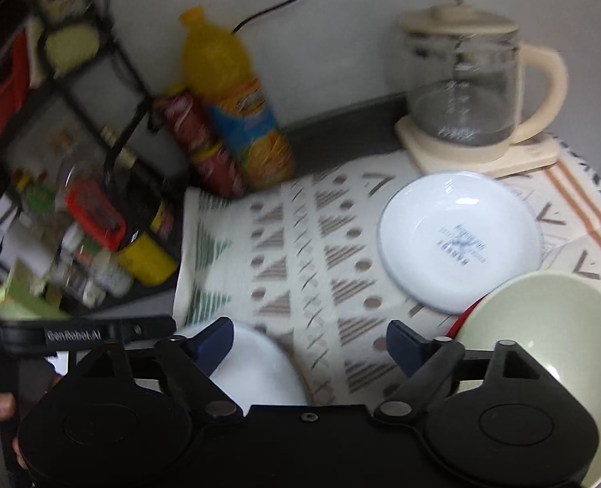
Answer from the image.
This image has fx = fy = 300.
<question>Point to an orange juice bottle.</question>
<answer>237,105</answer>
<question>Does the camera see pixel 426,314 from a shorter distance than the pale green bowl? Return a boolean.</question>
<answer>False</answer>
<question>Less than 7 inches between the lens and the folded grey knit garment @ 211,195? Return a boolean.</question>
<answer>Folded grey knit garment not visible</answer>
